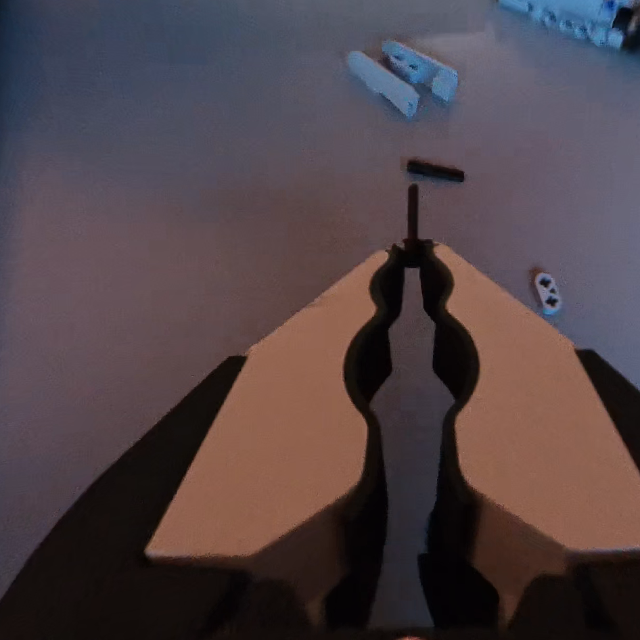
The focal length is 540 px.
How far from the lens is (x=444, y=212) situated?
20.9 centimetres

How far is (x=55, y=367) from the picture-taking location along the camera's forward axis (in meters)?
0.191

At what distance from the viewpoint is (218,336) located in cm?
19.3

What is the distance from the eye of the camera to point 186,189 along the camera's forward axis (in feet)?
0.711

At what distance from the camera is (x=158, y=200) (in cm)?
21.5

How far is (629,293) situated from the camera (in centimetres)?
19.1

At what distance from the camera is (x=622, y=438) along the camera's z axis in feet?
0.239

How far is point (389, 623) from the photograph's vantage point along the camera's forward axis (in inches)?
6.19

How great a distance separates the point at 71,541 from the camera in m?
0.074
